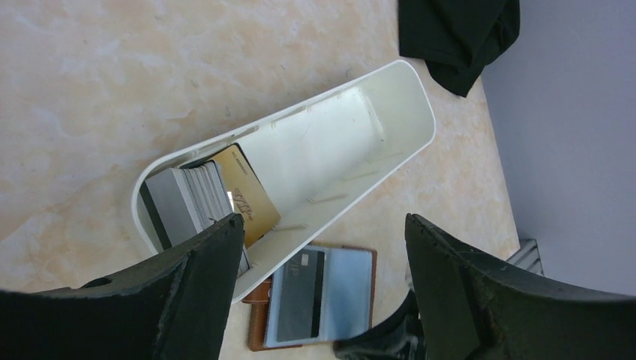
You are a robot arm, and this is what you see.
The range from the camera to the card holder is 357 mm.
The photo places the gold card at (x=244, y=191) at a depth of 304 mm.
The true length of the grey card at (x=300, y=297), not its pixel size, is 83 mm.
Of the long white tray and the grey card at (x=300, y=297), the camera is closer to the grey card.
